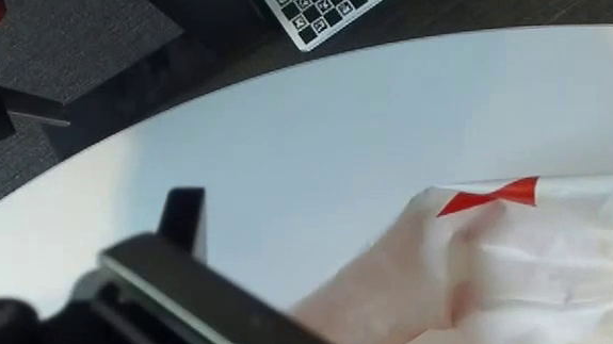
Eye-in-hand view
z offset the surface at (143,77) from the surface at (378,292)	79 centimetres
